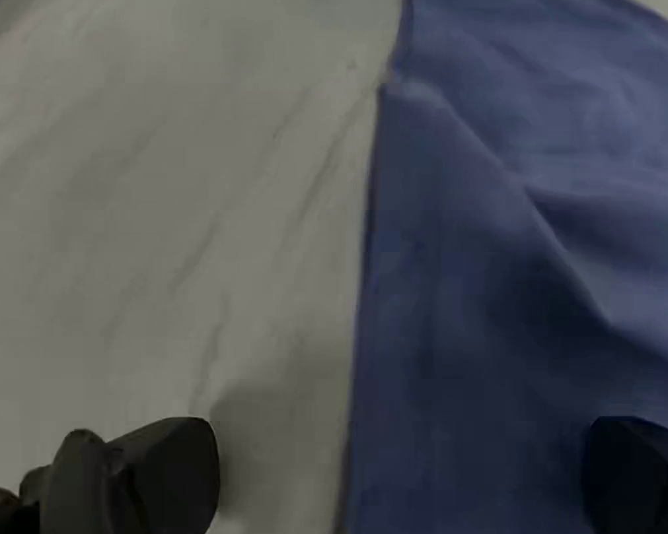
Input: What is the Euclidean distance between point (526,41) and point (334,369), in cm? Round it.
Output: Best guess: 18 centimetres.
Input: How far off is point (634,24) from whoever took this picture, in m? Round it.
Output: I'd say 0.16 metres.
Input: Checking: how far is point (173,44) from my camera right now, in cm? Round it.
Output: Somewhere near 17 centimetres.
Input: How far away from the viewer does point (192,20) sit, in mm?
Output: Approximately 176 millimetres.
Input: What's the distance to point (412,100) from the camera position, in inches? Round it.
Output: Approximately 6 inches.
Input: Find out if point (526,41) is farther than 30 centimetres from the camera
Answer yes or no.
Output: No.
